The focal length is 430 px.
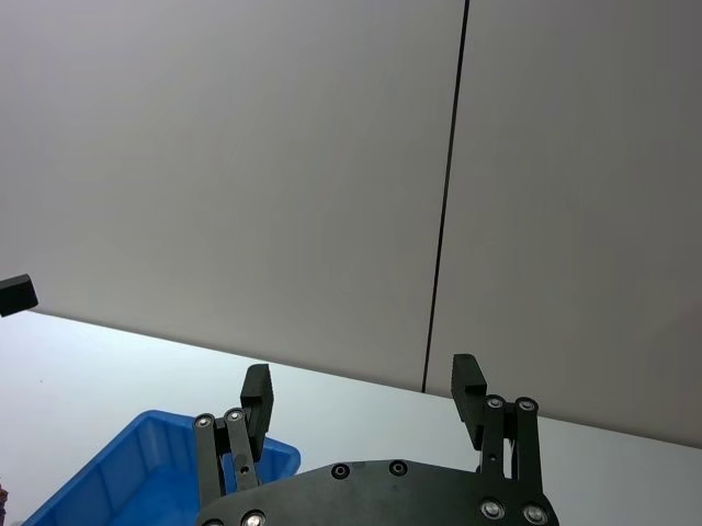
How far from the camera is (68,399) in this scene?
54.7 cm

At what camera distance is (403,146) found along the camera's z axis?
477 millimetres

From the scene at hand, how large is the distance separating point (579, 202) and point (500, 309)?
151 mm

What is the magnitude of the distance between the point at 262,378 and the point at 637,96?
434 millimetres

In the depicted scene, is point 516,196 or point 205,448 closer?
point 205,448

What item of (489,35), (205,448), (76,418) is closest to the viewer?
(205,448)

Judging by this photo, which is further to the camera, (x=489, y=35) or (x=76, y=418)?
(x=76, y=418)

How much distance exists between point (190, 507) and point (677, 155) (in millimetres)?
580

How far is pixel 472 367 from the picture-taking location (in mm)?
164

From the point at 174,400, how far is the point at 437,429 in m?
0.334

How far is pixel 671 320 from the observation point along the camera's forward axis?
46.8 cm

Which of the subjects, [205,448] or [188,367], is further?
[188,367]

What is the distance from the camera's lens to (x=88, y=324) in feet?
2.285

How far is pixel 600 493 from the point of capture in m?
0.450

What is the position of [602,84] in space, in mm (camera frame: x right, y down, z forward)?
(239, -169, 405)

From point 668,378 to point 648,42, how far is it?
0.364m

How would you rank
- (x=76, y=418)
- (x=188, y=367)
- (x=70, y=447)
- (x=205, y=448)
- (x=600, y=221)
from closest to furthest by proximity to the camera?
(x=205, y=448), (x=600, y=221), (x=70, y=447), (x=76, y=418), (x=188, y=367)

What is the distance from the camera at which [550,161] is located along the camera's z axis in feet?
1.452

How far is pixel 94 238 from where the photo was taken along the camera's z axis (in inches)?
25.19

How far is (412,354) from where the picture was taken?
57.6cm

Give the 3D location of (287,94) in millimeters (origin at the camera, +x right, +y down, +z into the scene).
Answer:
(-70, -191, 488)

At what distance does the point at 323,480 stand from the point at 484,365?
0.485 m

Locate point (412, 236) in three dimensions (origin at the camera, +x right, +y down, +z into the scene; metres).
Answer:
(0.075, -0.032, 0.513)
